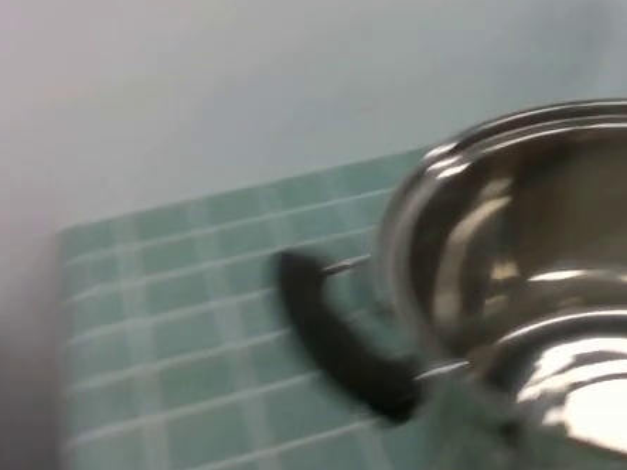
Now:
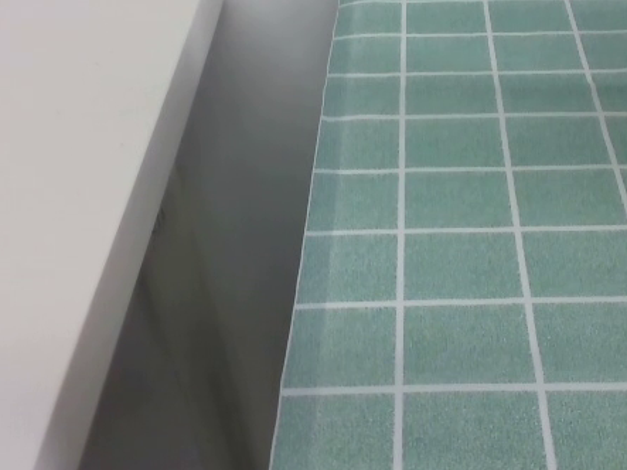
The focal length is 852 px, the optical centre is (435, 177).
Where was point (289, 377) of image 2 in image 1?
out of view
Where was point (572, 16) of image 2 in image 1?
hidden
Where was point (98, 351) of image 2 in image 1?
out of view
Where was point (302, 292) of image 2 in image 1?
out of view
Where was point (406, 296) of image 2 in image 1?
out of view
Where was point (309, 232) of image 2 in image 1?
out of view
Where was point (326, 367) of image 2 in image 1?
out of view
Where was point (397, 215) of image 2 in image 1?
out of view
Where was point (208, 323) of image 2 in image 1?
out of view
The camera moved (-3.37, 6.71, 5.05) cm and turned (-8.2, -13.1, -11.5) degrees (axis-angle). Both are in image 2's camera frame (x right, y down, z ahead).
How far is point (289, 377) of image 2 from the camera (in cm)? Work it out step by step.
Same point in image 1: out of view, so can't triangulate
Depth ≈ 29.4 cm
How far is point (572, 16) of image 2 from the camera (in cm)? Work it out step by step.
Same point in image 1: hidden, so can't triangulate
Depth ≈ 48.8 cm
